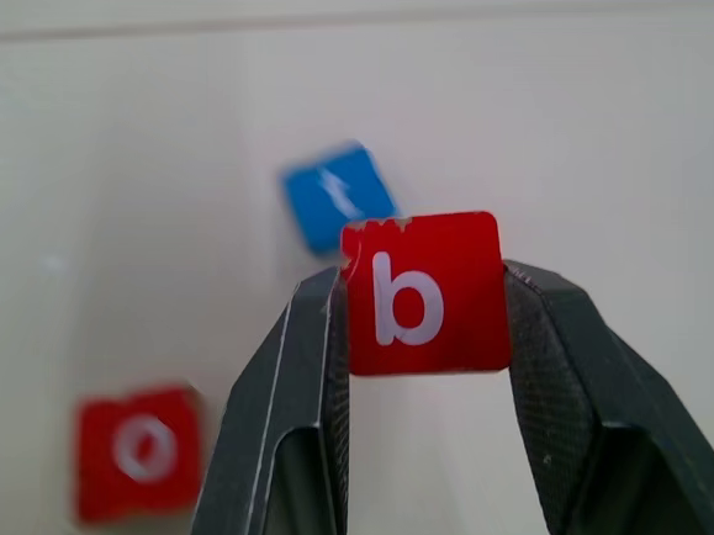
Question: what depth is the surface at (61, 353) at
Answer in millimeters. Format: JSON
Answer: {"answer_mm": 132}

Question: what depth is the surface at (506, 311) at
Answer in millimeters. Format: JSON
Answer: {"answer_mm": 96}

Question: what depth is the surface at (96, 475) at
Answer in millimeters. Format: JSON
Answer: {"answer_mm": 119}

Question: what depth is the surface at (543, 504) at
Answer in millimeters. Format: JSON
Answer: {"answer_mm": 76}

Question: what depth is the surface at (326, 388) at
Answer in millimeters. Format: JSON
Answer: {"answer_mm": 66}

